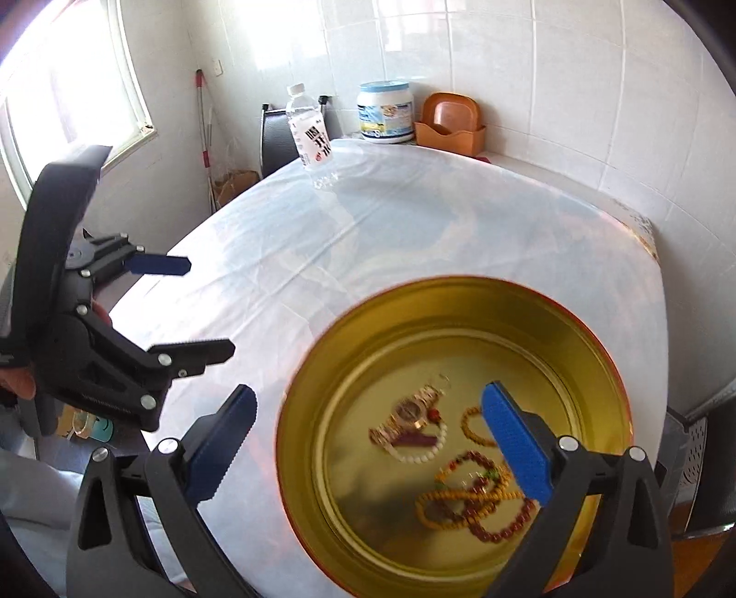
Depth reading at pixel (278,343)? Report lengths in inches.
The camera is 12.7 inches from pixel (278,343).
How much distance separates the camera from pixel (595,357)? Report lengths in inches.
Approximately 6.9 inches.
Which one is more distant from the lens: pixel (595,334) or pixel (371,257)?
I think pixel (371,257).
